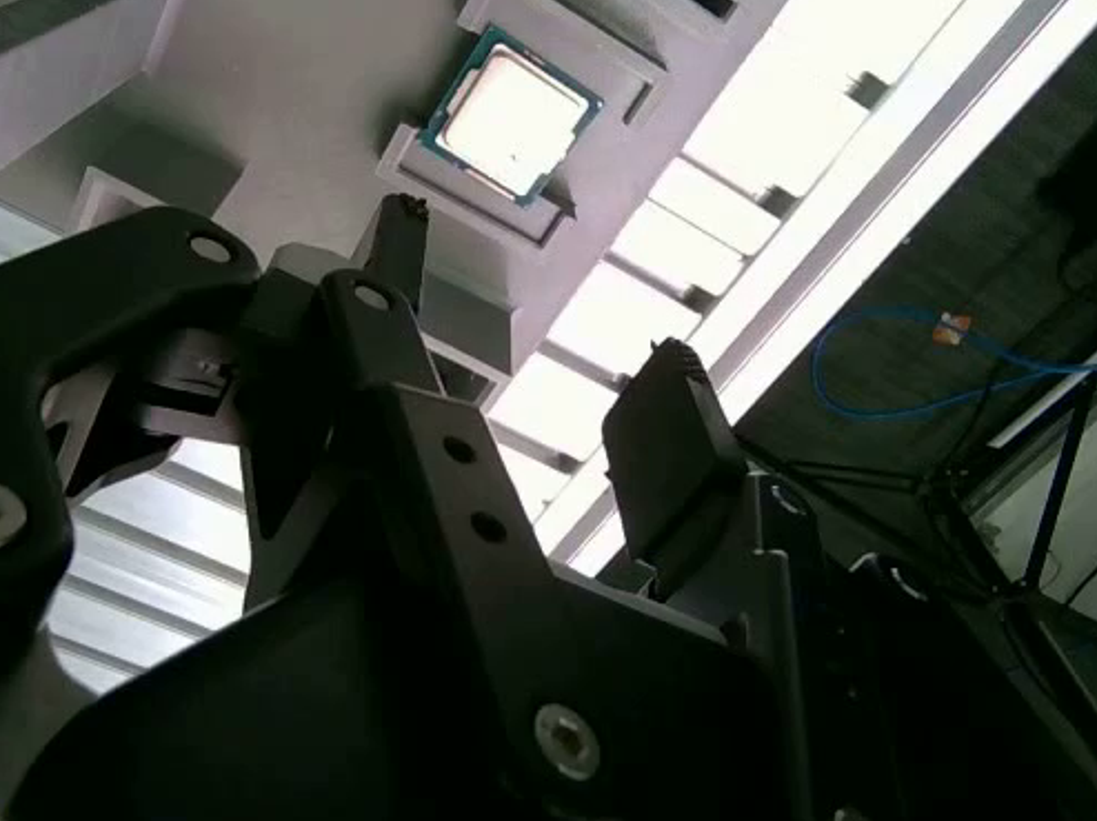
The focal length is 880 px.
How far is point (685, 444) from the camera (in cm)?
13.6
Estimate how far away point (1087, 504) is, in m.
1.246
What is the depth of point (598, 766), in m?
0.063
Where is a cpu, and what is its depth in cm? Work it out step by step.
Position in the image: (516, 116)
Opposite edges: (453, 82), (563, 158)
Span in pixels = √((563 − 453)² + (158 − 82)²) = 134 px
Real span ≈ 3.6 cm
Depth = focal length × real span / span in pixels = 880 × 3.6 / 134 = 23.6 cm
